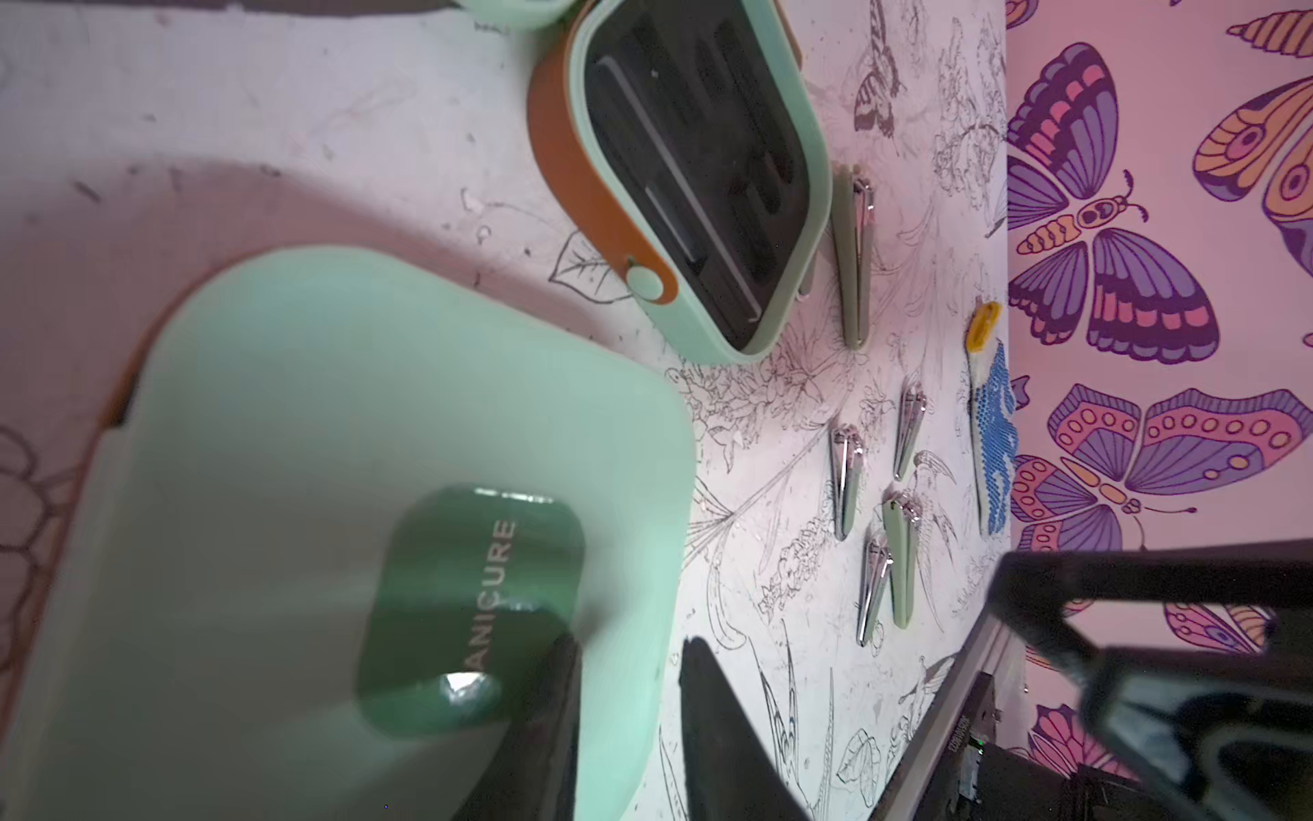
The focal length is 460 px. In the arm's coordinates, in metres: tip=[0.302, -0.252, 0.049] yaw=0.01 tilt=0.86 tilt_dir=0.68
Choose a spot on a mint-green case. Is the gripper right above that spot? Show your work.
Mint-green case: at (344, 388)
Spot straight below the gripper: (605, 646)
Offset right in the image: about -0.050 m
Offset up in the image: about 0.053 m
Image right, in the arm's axes = (cos(yaw), sin(yaw)) = (cos(0.01), sin(0.01)) = (1.000, 0.010)
Image up, in the arm's axes = (-sin(yaw), cos(yaw)) = (-0.010, 1.000)
Move = offset right * image right + offset up * image up = -0.050 * (1.000, 0.010) + 0.053 * (-0.010, 1.000) = (-0.051, 0.052) m
Goal = tip + move = (0.302, -0.252) + (-0.051, 0.052) = (0.251, -0.200) m
Length of the move = sqrt((-0.051)^2 + 0.052^2) = 0.073 m
Lined up (within 0.02 m)? 0.073 >= 0.02, so no
